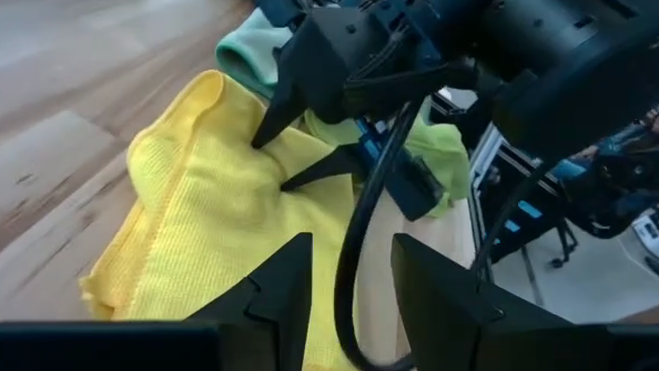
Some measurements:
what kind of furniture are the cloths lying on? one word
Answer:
table
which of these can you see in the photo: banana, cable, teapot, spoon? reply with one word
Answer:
cable
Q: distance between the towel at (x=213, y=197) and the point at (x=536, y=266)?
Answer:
roughly 100.9 in
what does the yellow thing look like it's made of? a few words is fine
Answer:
soft woven fabric
